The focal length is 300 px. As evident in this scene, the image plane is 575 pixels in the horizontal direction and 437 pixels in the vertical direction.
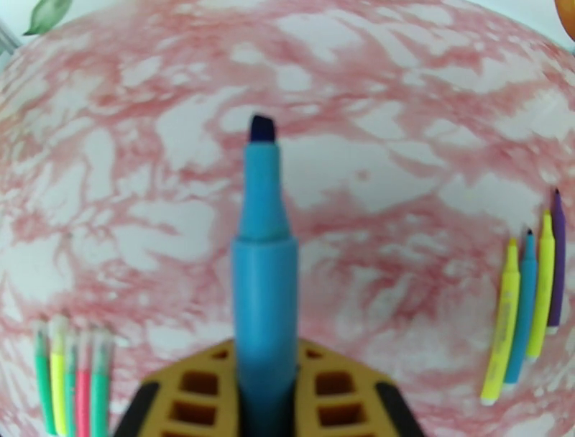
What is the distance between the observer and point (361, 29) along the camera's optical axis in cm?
23.8

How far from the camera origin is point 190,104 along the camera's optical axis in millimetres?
237

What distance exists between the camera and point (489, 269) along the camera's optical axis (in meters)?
0.17

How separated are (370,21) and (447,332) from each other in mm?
279

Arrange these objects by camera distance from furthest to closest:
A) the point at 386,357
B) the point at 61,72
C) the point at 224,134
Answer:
the point at 61,72 > the point at 224,134 > the point at 386,357

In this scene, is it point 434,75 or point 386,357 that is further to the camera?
point 434,75

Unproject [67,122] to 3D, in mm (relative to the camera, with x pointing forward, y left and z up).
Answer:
(264, 228, 95)

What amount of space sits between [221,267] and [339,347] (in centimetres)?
9.3

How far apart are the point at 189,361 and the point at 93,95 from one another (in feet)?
1.02

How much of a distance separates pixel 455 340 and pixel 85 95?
0.41 meters

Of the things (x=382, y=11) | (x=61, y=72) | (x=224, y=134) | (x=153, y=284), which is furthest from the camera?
(x=61, y=72)

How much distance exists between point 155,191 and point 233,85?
0.353ft

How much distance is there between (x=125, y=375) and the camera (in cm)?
18.0

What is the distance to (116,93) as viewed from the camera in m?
0.26

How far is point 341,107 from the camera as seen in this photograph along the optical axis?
0.22m

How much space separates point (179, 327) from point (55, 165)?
21.5 centimetres

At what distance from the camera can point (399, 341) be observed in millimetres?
164

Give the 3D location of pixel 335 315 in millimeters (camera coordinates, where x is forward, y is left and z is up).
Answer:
(175, -40, -67)

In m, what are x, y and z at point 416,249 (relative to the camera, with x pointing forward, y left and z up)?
(0.179, -0.095, -0.028)

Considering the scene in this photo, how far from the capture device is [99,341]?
0.19 m

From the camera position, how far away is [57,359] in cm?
17.7

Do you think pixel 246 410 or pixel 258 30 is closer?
pixel 246 410

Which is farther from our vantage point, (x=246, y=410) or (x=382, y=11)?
(x=382, y=11)
